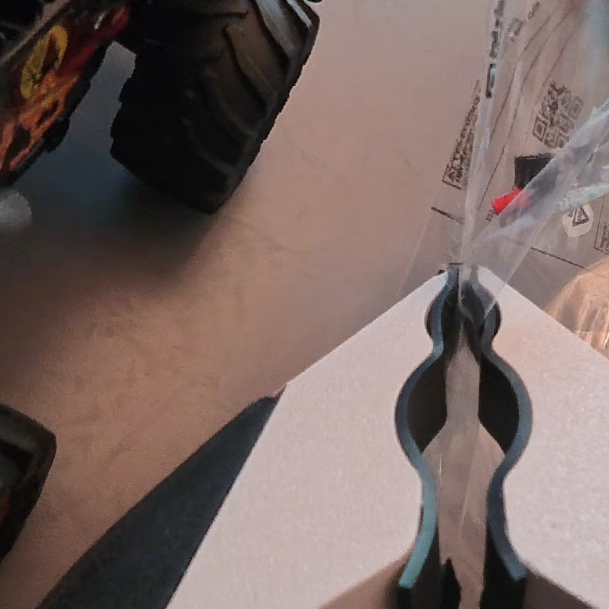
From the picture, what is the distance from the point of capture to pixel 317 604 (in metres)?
0.07

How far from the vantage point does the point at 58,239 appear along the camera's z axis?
0.17 metres

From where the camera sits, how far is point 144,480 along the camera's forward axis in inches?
5.93

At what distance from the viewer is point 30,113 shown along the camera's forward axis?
101 millimetres

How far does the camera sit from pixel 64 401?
0.501ft
